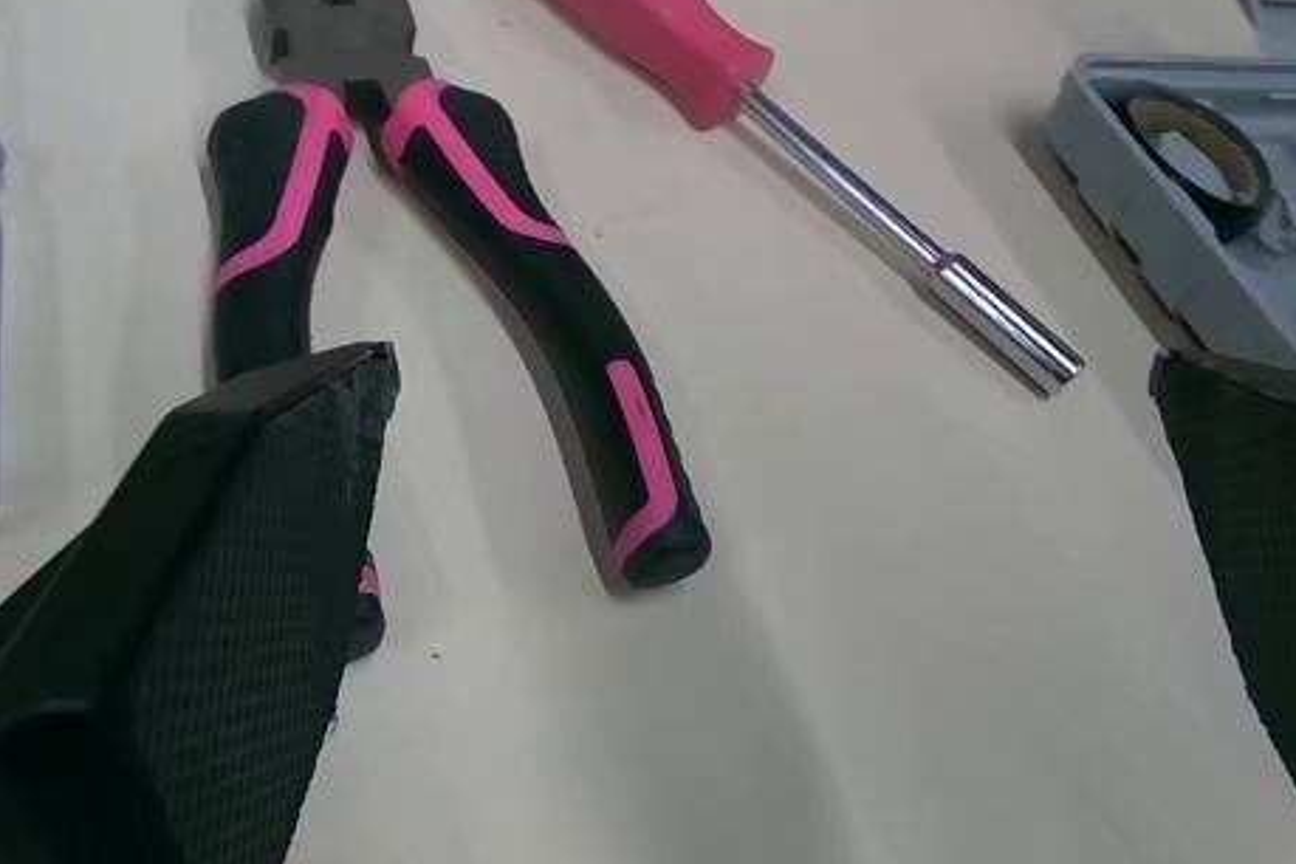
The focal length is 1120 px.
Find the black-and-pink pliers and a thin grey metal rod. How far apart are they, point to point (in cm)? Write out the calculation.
Black-and-pink pliers: at (348, 69), depth ≈ 19.6 cm
Thin grey metal rod: at (950, 278), depth ≈ 21.6 cm
Offset across the image ≈ 11.7 cm
Depth offset = 21.6 - 19.6 = 2.0 cm
Total distance = √(offset across the image² + depth offset²) = √(11.7² + 2.0²) = 11.9 cm
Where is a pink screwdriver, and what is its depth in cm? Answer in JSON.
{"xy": [645, 9], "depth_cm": 23.5}
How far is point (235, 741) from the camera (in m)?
0.067
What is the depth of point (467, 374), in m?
0.171
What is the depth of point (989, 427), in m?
0.198
